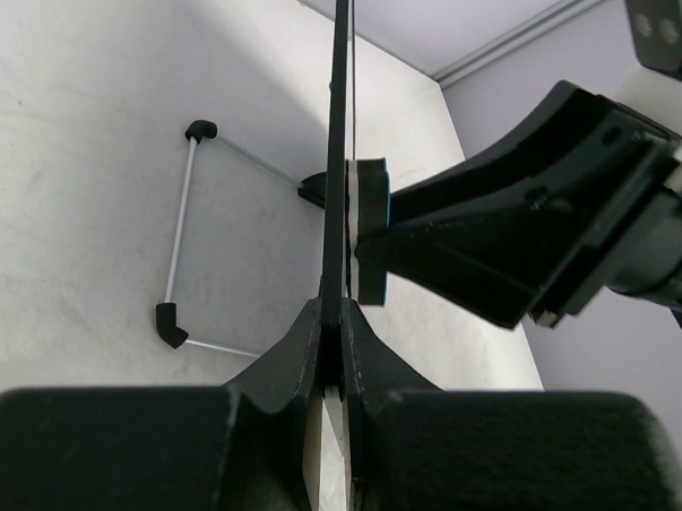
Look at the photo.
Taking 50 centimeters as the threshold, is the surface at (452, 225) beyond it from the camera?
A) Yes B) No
B) No
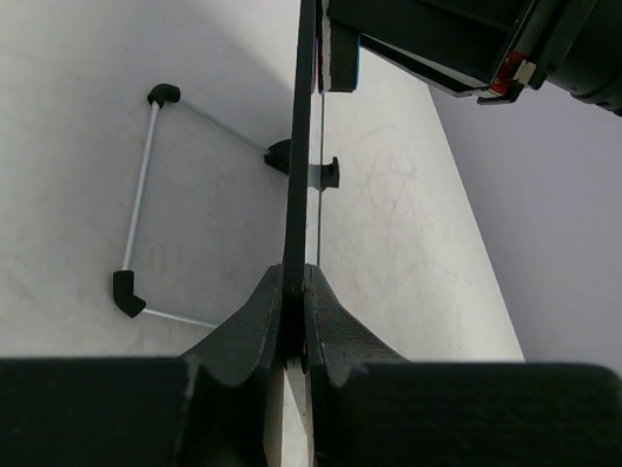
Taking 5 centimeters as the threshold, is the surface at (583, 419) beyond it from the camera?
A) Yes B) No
B) No
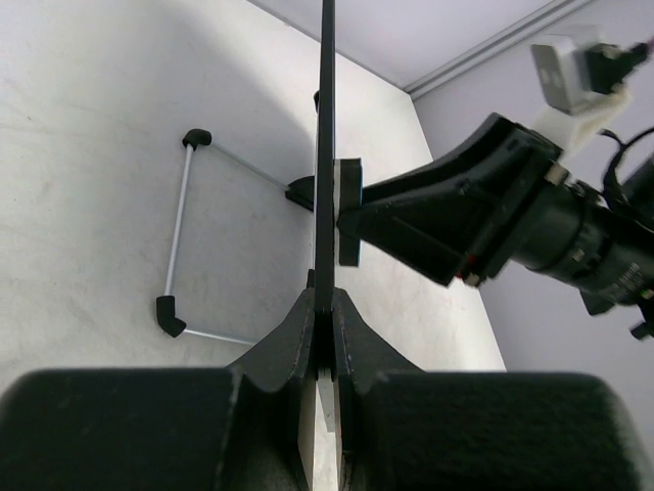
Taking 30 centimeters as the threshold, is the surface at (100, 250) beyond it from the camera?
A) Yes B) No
B) No
